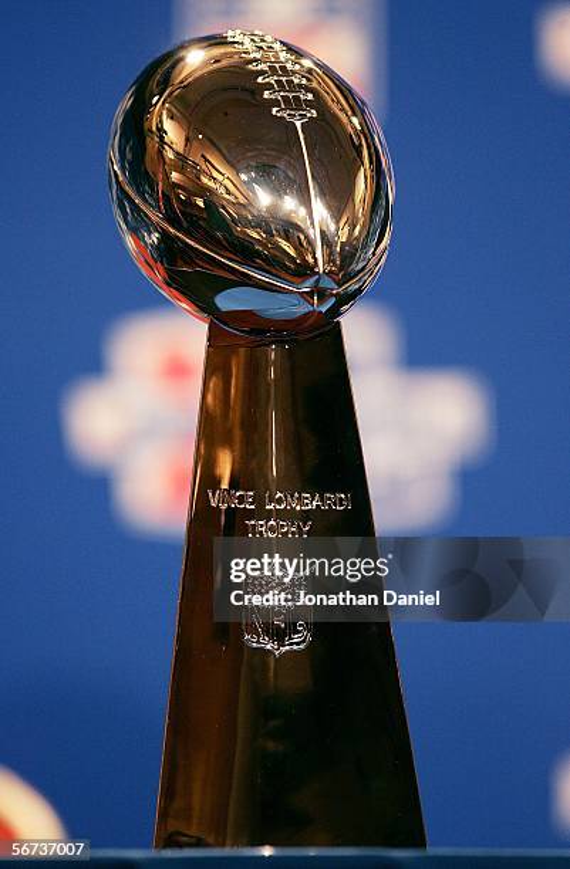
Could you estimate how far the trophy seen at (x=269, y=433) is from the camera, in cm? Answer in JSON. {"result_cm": 138.1}
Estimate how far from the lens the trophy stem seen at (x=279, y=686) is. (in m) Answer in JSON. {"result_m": 1.374}
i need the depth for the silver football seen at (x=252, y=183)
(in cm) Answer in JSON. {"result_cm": 132.2}
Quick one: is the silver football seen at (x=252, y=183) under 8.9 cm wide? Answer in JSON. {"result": false}
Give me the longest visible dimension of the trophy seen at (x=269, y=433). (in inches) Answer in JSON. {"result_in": 21.7}
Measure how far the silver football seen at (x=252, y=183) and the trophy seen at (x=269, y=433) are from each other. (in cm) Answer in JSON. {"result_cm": 17.3}
